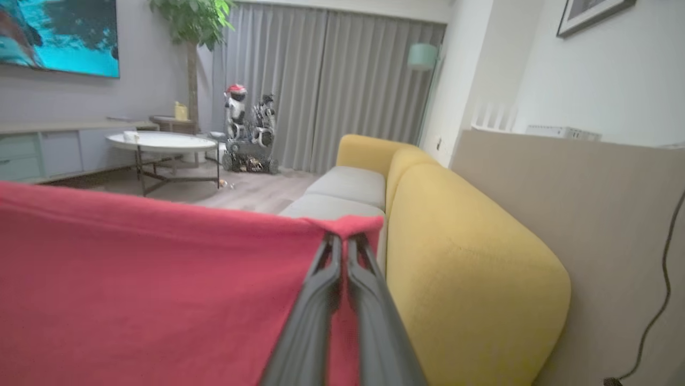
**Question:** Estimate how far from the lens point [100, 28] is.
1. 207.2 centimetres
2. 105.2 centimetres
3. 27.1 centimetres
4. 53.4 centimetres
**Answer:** 1. 207.2 centimetres

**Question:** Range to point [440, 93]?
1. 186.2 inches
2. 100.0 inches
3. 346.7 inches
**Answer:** 2. 100.0 inches

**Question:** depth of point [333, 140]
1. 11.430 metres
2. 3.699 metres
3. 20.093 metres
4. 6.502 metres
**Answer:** 2. 3.699 metres

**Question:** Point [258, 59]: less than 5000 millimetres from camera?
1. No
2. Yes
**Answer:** 2. Yes

